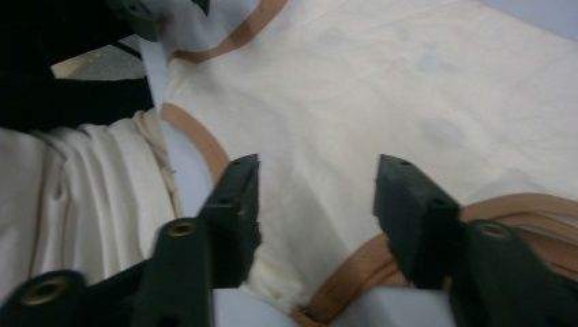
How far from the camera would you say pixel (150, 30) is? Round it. 18cm
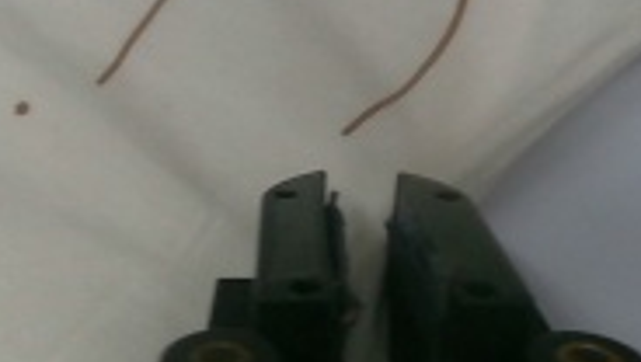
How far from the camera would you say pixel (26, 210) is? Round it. 11cm
